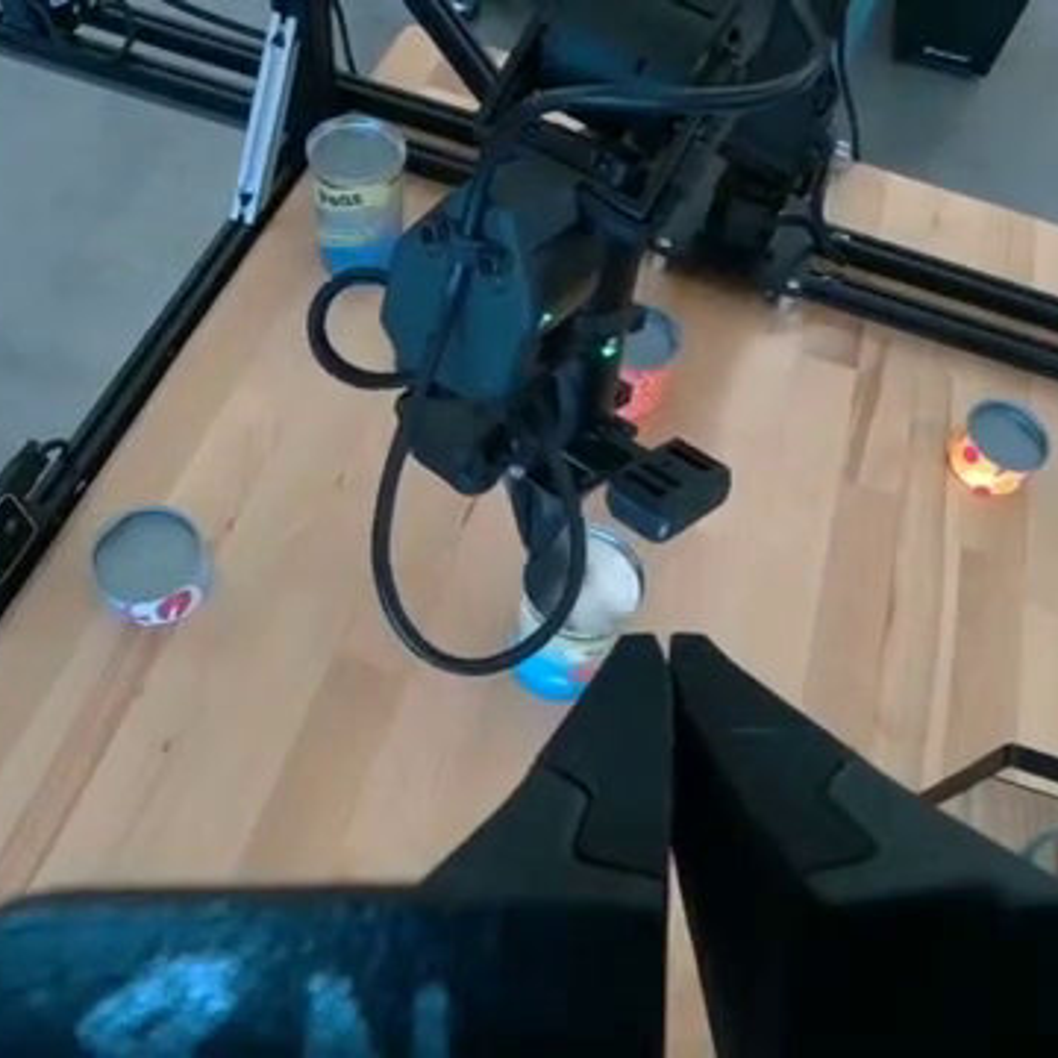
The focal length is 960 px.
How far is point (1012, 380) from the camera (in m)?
0.769
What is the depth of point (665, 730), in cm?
8.1
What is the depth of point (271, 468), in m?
0.631
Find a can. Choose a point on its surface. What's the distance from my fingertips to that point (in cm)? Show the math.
Where the fingertips would meet: at (655, 685), depth ≈ 10.9 cm
Can: at (151, 574), depth ≈ 55.1 cm
Forward = object depth - fingertip depth = 55.1 - 10.9 = 44.2 cm
Right of the fingertips ≈ -24.9 cm
Down from the fingertips ≈ 1.1 cm
Distance = sqrt(forward^2 + right^2 + down^2) = sqrt(44.2^2 + (-24.9)^2 + 1.1^2) = 50.7 cm
